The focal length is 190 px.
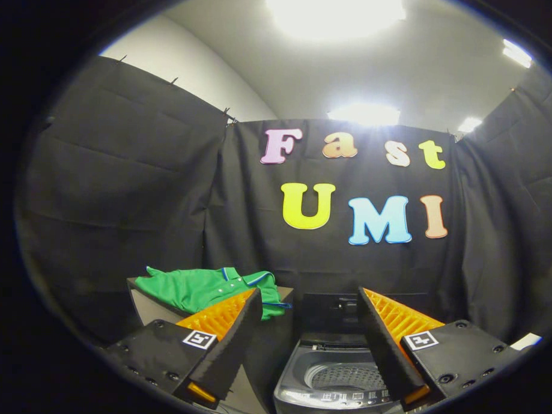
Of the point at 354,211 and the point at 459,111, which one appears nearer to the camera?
the point at 354,211

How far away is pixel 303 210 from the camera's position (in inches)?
44.10

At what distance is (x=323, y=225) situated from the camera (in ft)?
3.481

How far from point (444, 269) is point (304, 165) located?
1184 millimetres

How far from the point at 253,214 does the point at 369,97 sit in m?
2.329

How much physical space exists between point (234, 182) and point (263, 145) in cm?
36.4

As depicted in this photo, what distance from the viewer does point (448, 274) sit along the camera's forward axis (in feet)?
2.398

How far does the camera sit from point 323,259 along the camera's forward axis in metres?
0.995

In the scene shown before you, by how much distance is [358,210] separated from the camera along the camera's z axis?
101.4 cm

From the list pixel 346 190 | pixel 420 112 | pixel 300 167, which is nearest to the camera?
pixel 346 190

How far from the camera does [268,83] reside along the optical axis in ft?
6.936

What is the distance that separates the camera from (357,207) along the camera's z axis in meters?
1.021

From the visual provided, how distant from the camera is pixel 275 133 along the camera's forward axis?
4.265 feet

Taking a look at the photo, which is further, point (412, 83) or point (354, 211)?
point (412, 83)

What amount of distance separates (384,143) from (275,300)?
125.0 cm

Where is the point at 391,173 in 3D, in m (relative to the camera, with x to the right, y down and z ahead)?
(0.696, -0.238, 1.012)

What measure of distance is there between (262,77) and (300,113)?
39.46 inches

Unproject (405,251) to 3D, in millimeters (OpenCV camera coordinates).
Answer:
(697, 286, 859)

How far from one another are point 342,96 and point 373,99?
434 mm

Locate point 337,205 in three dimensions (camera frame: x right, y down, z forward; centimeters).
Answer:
(34.9, -1.2, 107.2)

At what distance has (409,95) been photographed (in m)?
1.628

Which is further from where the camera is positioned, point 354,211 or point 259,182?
point 259,182

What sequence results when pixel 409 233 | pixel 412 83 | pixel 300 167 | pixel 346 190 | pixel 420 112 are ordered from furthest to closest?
pixel 420 112 > pixel 412 83 > pixel 300 167 > pixel 346 190 > pixel 409 233
